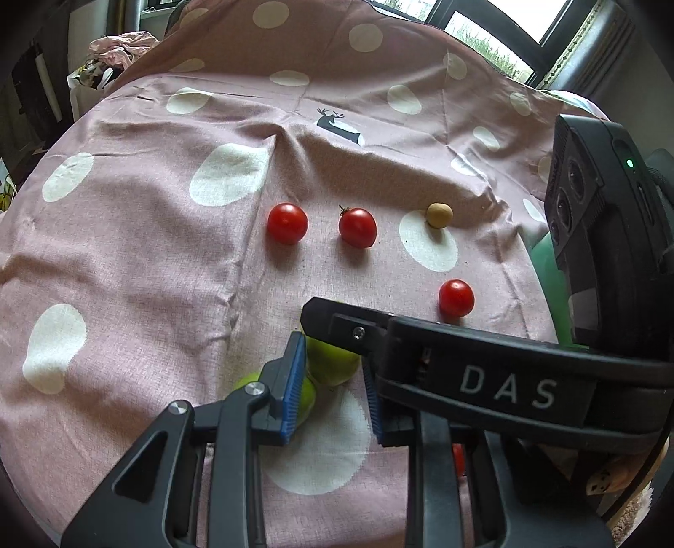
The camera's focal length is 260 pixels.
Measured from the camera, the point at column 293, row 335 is 11.5 cm away.
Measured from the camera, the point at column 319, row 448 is 11.8 cm away.
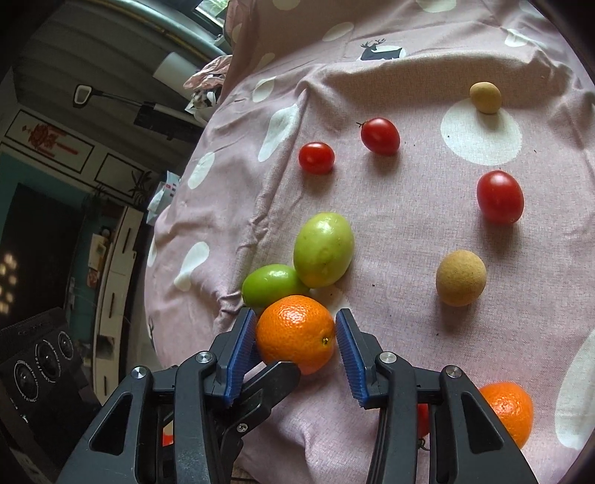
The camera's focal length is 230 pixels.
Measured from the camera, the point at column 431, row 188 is 12.3 cm away.
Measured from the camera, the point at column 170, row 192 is 83.5 cm away.
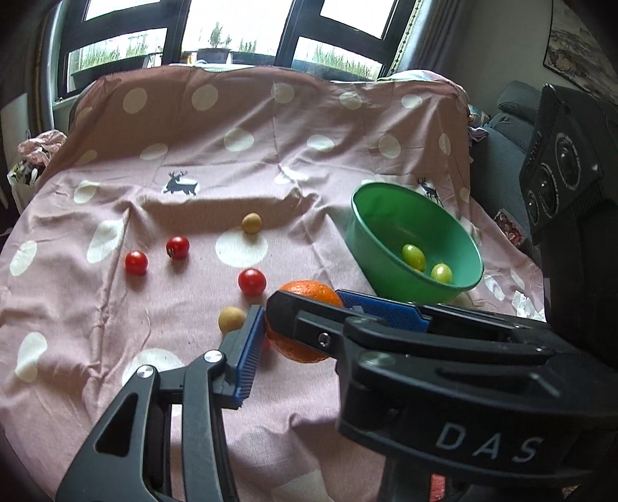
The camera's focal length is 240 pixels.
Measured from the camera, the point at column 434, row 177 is 57.9 cm away.
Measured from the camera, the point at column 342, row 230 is 31.9 cm away.
